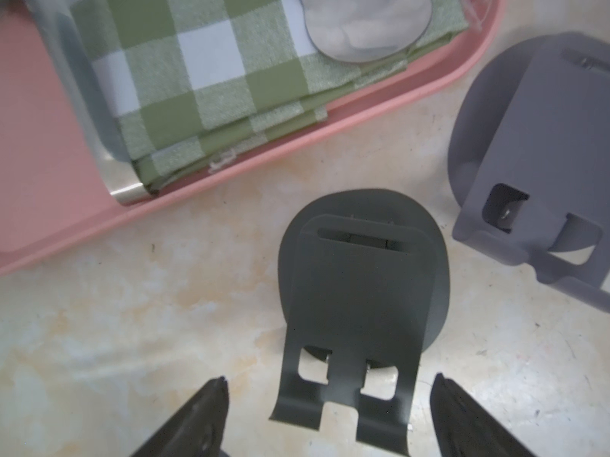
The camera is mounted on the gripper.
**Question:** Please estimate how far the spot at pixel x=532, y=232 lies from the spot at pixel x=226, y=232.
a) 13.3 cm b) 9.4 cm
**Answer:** a

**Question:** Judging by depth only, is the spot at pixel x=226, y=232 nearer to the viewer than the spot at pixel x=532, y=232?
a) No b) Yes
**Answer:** a

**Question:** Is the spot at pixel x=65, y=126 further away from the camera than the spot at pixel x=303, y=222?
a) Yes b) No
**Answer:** a

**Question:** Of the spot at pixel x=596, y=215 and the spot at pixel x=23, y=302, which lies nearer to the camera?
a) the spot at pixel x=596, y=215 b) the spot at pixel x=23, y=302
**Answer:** a

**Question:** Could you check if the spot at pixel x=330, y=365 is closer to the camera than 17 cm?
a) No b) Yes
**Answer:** b

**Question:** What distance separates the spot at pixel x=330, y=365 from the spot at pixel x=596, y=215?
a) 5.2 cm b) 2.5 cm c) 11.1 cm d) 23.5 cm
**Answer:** c

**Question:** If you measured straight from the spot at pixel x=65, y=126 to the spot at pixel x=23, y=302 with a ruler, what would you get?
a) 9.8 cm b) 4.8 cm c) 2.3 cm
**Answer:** a

